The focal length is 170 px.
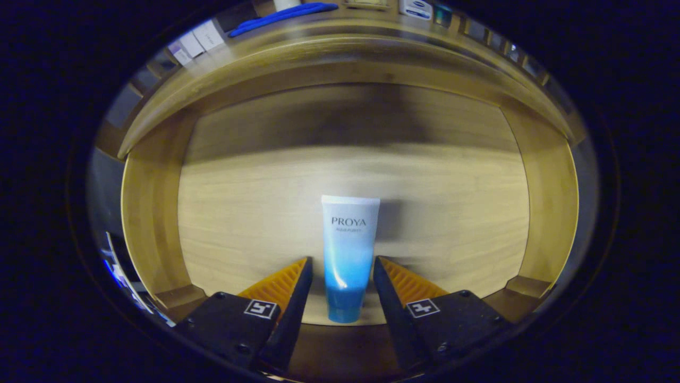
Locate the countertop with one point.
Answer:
(340, 29)

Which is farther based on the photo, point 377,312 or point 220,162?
point 220,162

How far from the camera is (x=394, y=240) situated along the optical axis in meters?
0.131

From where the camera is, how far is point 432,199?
0.134 meters

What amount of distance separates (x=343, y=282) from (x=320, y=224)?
5.6cm

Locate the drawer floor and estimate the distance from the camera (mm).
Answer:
(255, 213), 140 mm

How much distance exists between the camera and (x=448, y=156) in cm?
13.9

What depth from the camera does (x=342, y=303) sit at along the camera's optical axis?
106 mm

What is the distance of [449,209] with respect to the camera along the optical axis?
0.132 metres

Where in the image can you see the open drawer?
(151, 213)

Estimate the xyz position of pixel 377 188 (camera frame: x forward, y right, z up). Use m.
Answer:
(0.138, 0.027, 0.005)

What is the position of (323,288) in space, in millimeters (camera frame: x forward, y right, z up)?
(131, -19, -97)

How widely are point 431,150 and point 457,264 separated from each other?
128mm

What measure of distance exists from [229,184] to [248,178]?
0.025 m

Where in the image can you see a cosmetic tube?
[348, 249]

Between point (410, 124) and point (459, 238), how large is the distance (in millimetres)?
131

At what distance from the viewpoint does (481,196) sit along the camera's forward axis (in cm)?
13.3

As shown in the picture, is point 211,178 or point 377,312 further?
point 211,178

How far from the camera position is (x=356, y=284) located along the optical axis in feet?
0.348

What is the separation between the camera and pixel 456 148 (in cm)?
13.9
